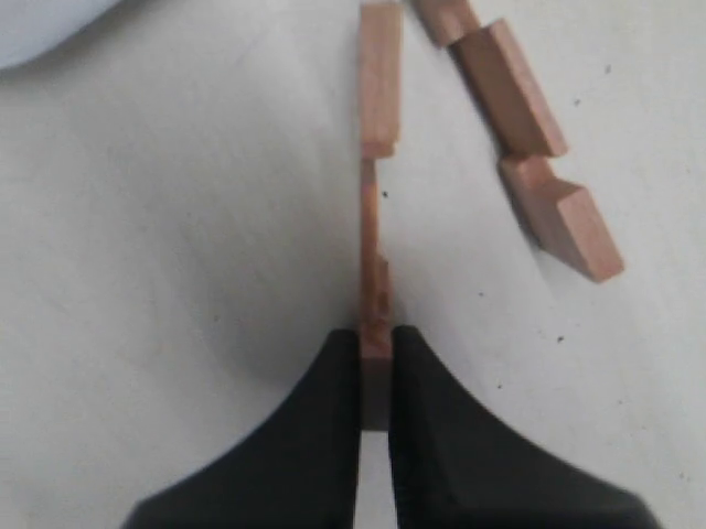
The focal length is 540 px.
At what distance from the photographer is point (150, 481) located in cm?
13.1

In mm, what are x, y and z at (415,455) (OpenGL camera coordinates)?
(8, -28, -73)

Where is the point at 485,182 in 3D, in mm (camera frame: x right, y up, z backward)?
(30, 13, -121)

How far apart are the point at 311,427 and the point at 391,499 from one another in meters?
0.07

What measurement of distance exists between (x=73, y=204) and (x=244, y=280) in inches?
1.52

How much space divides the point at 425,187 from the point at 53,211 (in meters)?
0.08

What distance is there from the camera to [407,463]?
0.274 feet

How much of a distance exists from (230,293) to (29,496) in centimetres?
6.9

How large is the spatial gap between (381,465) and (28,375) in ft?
0.28

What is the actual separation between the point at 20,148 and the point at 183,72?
37 millimetres

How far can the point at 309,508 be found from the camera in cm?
5.3

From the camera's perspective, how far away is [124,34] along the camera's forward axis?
0.355 ft

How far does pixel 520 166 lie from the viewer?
0.362 feet

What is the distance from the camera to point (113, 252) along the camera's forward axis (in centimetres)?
11.8

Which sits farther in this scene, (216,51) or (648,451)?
(648,451)

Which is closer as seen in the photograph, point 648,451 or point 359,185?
point 359,185

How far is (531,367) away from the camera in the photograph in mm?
132

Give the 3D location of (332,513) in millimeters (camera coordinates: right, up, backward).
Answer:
(-2, -26, -52)

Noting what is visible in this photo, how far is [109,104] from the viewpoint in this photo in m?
0.11

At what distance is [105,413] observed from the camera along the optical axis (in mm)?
126
